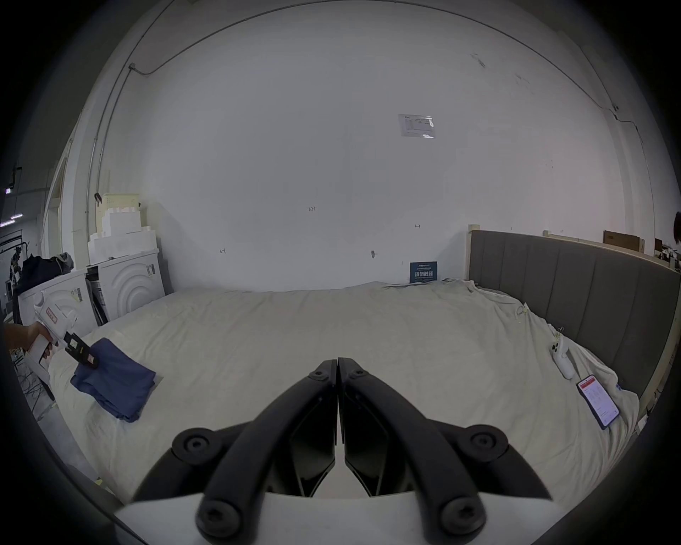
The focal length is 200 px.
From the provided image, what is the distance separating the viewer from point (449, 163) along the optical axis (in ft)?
3.294

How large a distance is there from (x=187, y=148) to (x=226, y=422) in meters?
1.710

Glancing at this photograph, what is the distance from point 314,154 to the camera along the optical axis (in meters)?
1.040

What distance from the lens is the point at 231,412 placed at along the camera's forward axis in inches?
12.26

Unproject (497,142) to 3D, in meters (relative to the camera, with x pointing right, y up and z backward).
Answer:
(1.094, 0.909, -0.924)

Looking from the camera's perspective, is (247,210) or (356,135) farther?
(247,210)

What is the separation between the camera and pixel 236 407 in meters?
0.326

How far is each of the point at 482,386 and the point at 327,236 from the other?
1017 mm

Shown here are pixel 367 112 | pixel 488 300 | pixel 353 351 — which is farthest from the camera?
pixel 367 112

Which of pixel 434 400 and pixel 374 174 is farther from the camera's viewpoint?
pixel 374 174

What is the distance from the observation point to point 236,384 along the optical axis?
39.5 cm

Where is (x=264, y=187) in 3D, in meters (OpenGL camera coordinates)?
(-0.461, 0.519, -1.095)

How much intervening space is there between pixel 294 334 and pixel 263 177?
0.958 meters

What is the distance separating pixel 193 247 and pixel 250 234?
20.13 inches

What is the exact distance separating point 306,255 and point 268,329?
59.5 cm

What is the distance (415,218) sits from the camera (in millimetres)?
1096

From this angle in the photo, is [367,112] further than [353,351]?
Yes

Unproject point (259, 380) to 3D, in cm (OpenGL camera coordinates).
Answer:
(-19.6, -25.8, -41.6)

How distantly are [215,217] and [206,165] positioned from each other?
0.391 meters

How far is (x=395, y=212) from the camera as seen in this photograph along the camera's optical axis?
109.5cm

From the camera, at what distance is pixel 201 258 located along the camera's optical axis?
1.220m

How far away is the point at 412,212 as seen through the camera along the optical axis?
3.576 ft

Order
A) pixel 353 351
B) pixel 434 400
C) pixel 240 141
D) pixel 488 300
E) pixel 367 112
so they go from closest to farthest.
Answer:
pixel 434 400
pixel 353 351
pixel 488 300
pixel 367 112
pixel 240 141
